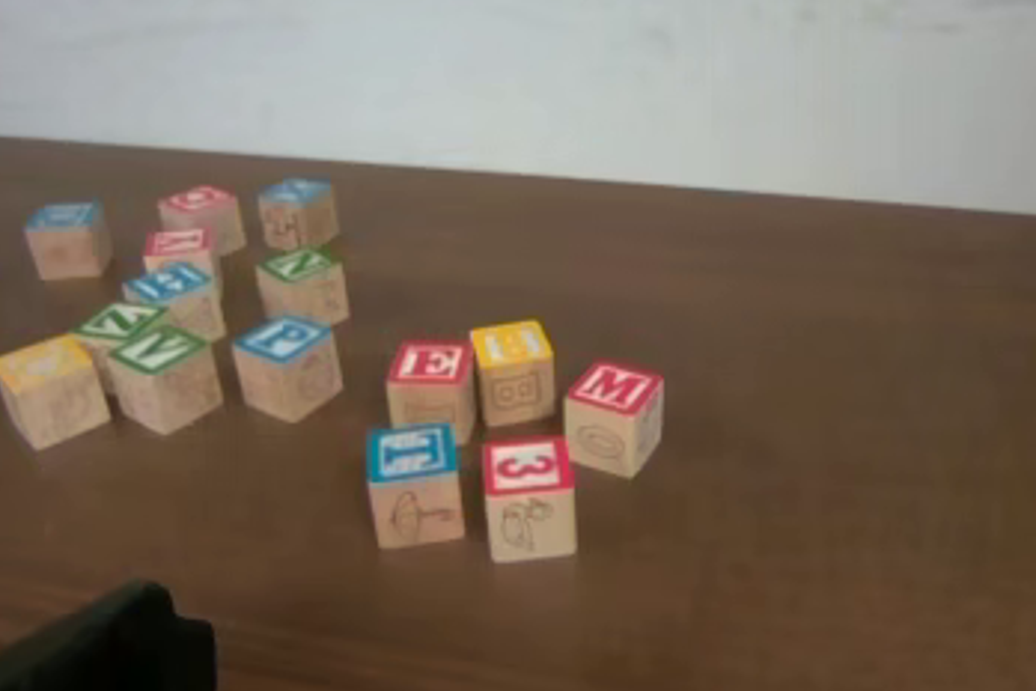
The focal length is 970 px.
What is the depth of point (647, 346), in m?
0.468
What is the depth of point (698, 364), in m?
0.454
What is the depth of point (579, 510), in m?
0.364
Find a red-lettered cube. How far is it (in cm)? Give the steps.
Location: (430, 379)
Edge pixels: (388, 391), (474, 391)
Apparent span = 474 - 388 = 86 px
Real span ≈ 3.4 cm
Depth = focal length × real span / apparent span = 970 × 3.4 / 86 = 38.3 cm
